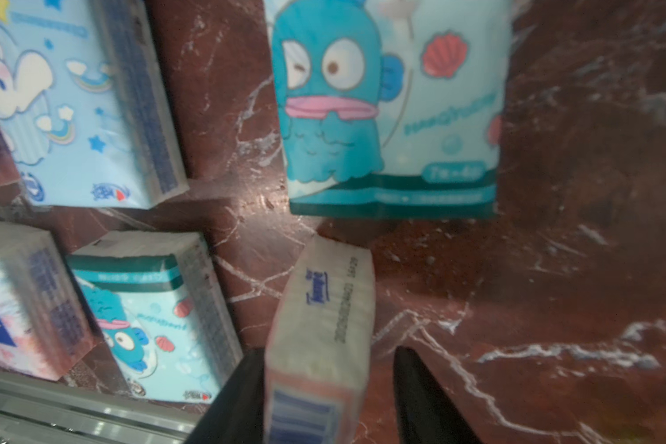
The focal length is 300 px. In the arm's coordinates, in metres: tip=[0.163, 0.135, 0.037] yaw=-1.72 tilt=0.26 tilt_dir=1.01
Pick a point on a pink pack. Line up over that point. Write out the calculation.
Pink pack: at (321, 299)
Spot straight below the gripper: (331, 362)
Offset right in the picture ≈ -0.002 m
Offset up in the picture ≈ 0.023 m
Picture right, in the arm's axes = (cos(yaw), sin(yaw)) = (cos(-1.72), sin(-1.72)) = (-0.149, -0.989)
Picture up, in the arm's axes = (-sin(yaw), cos(yaw)) = (0.989, -0.149)
Move = offset right × picture right + offset up × picture up = -0.002 × (-0.149, -0.989) + 0.023 × (0.989, -0.149) = (0.023, -0.001) m
New position = tip + move = (0.163, 0.135) + (0.023, -0.001) = (0.186, 0.134) m
Distance to move = √(0.023² + (-0.001)²) = 0.023 m
Lined up already (within 0.02 m)? 0.023 ≥ 0.02, so no
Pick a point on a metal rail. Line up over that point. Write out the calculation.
Metal rail: at (48, 417)
Spot straight below the gripper: (331, 362)
Offset right in the picture ≈ -0.249 m
Offset up in the picture ≈ -0.169 m
Picture right, in the arm's axes = (cos(yaw), sin(yaw)) = (cos(-1.72), sin(-1.72)) = (-0.149, -0.989)
Picture up, in the arm's axes = (-sin(yaw), cos(yaw)) = (0.989, -0.149)
Move = offset right × picture right + offset up × picture up = -0.249 × (-0.149, -0.989) + (-0.169) × (0.989, -0.149) = (-0.130, 0.271) m
New position = tip + move = (0.163, 0.135) + (-0.130, 0.271) = (0.033, 0.406) m
Distance to move = √((-0.130)² + 0.271²) = 0.301 m
Lined up already (within 0.02 m)? 0.301 ≥ 0.02, so no
